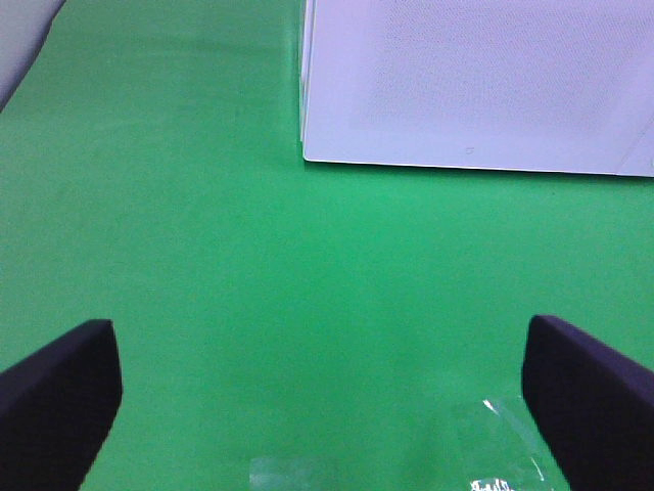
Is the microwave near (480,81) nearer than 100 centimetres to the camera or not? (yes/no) Yes.
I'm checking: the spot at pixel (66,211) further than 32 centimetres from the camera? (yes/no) Yes.
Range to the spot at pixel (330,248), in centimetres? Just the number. 45.1
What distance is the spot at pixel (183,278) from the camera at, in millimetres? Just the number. 423
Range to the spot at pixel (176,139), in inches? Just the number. 21.4
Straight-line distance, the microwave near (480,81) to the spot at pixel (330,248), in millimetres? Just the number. 199
